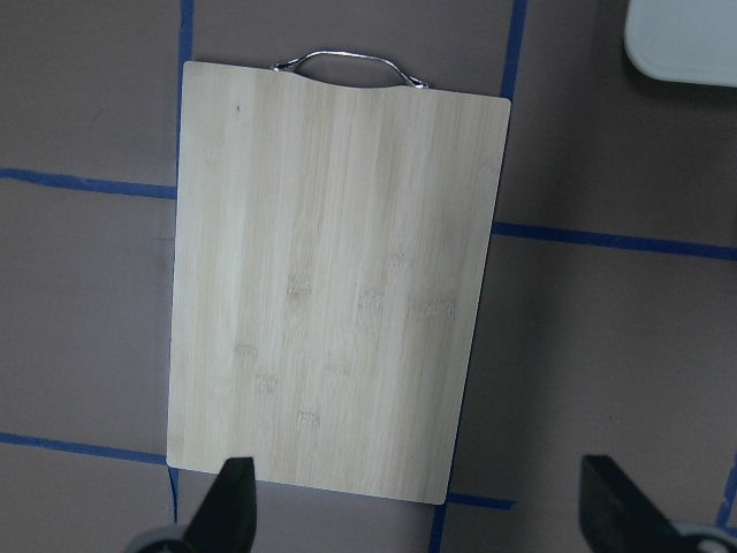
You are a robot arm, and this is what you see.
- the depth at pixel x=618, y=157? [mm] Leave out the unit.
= 397
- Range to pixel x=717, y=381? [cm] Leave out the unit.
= 42.7
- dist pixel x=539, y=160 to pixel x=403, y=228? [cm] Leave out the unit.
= 11.4
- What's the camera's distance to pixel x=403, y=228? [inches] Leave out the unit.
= 16.1
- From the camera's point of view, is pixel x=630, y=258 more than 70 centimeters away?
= no
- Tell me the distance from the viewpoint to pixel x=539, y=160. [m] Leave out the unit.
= 0.401
